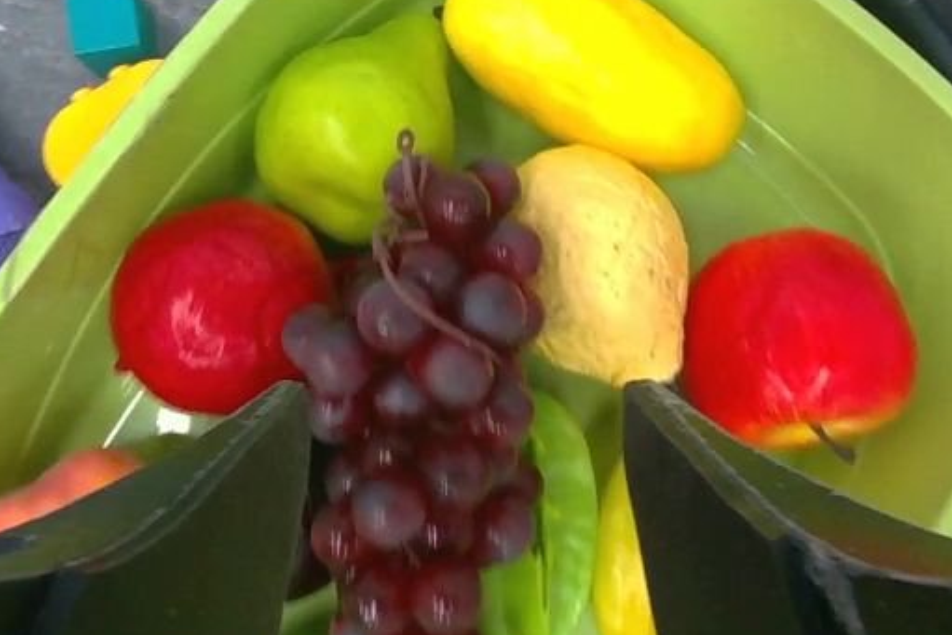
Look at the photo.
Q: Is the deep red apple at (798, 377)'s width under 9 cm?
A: yes
